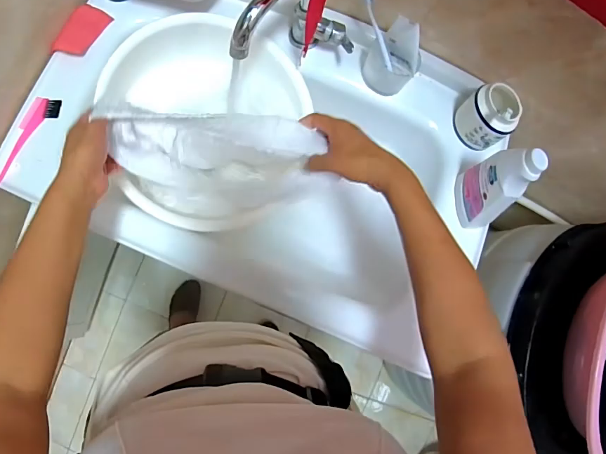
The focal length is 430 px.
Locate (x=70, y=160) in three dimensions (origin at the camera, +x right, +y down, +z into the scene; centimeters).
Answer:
(-23.6, -7.2, 39.5)

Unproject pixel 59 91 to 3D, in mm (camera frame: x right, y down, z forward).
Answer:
(-404, -241, 626)

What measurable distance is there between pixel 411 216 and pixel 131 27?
57.6cm

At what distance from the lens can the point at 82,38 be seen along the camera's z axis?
0.643 m

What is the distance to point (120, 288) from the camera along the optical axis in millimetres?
1294

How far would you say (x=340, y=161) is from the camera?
0.495 m

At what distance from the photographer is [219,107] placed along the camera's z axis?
746 mm

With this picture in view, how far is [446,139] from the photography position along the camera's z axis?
2.324 ft

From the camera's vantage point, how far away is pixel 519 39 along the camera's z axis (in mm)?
568

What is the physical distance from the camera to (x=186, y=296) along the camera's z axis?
128.8 centimetres

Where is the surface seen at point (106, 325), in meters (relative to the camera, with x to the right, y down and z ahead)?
(-0.624, 0.318, 1.261)

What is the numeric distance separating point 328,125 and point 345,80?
233 millimetres

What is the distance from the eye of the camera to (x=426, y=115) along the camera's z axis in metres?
0.714

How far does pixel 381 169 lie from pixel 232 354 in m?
0.250

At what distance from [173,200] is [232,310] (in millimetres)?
787

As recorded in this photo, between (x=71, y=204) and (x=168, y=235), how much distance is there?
0.245 metres

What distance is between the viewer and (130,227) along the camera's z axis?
61.2 centimetres

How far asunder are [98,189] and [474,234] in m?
0.580
